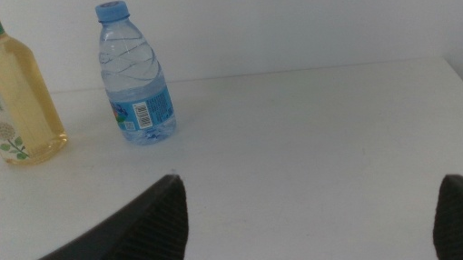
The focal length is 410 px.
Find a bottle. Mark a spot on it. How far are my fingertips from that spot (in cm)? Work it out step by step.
Where the fingertips would meet: at (312, 205), depth ≈ 11.9 cm
Bottle: at (132, 77), depth ≈ 46.0 cm
Ahead = object depth − fingertip depth = 46.0 − 11.9 = 34.1 cm
Right of the fingertips ≈ -18.2 cm
Down from the fingertips ≈ -5.2 cm
Straight-line distance = √(ahead² + right² + down²) = √(34.1² + (-18.2)² + (-5.2)²) = 39.0 cm
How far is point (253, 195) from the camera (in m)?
0.396
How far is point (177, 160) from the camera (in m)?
0.462
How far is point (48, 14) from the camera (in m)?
0.621
